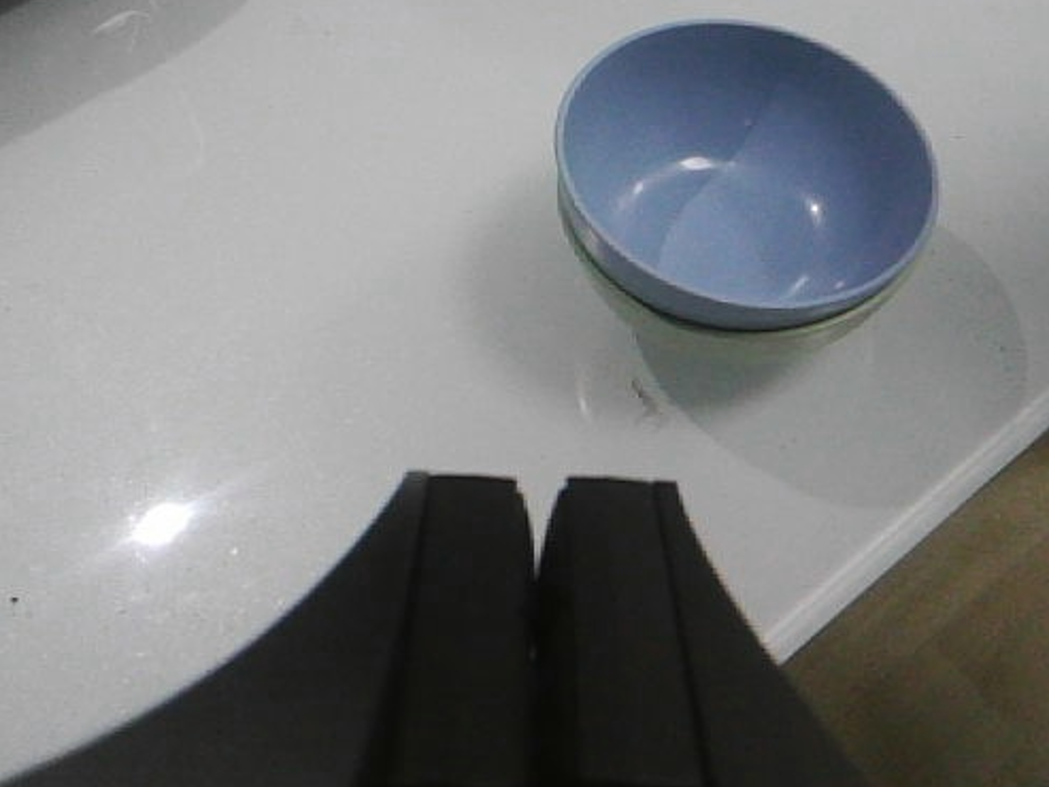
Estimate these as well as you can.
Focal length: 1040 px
**Question:** For my lab report, what is the width of the blue bowl (millimeters)?
**Answer:** Around 129 mm

